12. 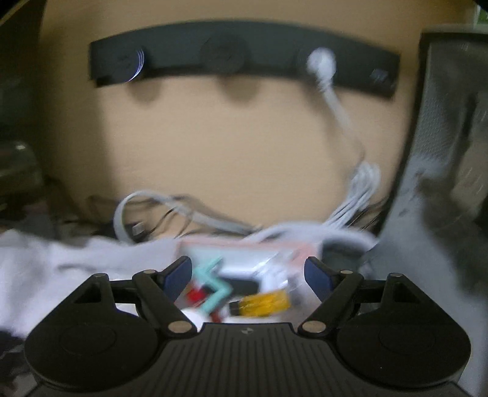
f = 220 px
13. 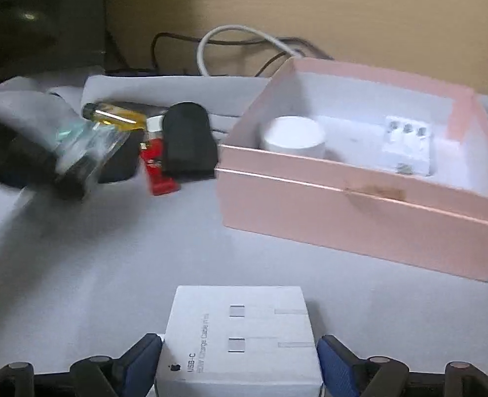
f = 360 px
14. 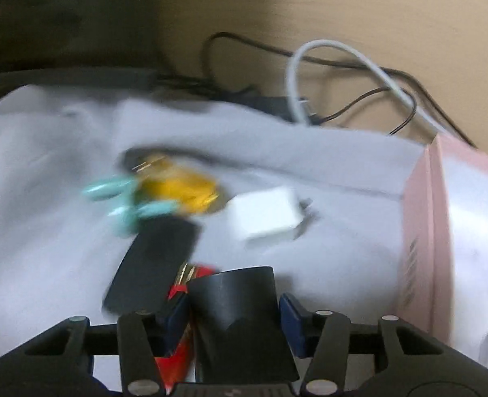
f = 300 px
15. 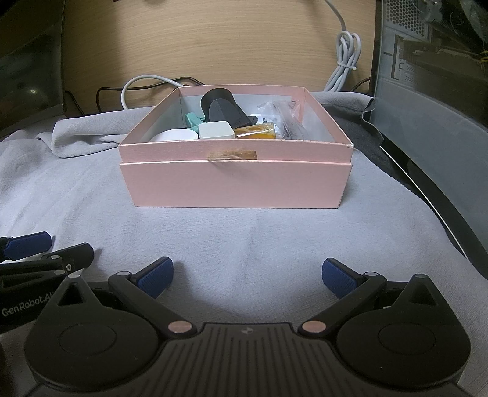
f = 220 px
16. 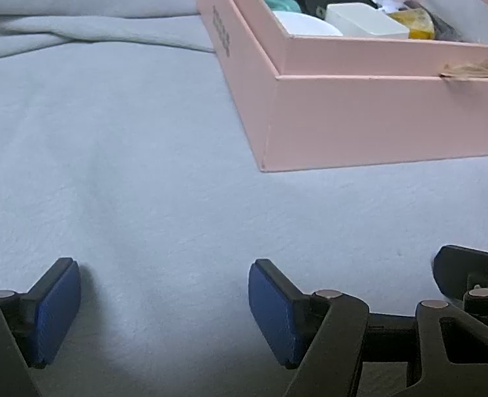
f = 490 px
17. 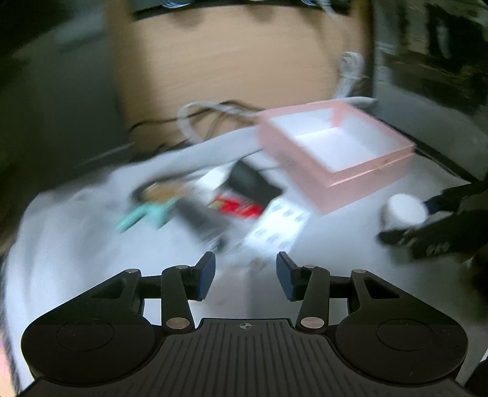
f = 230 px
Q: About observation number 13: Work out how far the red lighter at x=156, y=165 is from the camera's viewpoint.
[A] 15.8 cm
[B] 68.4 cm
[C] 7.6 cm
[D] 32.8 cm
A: D
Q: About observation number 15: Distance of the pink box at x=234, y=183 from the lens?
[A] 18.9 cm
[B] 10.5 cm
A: A
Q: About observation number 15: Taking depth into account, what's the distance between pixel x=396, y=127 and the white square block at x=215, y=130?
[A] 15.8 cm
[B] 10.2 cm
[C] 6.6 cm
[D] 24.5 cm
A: D
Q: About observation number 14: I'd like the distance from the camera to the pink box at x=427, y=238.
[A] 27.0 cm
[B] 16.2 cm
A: B
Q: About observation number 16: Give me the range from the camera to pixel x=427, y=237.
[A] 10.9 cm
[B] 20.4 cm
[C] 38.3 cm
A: B
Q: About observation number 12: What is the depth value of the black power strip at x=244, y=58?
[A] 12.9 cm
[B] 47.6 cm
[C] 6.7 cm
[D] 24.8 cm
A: D
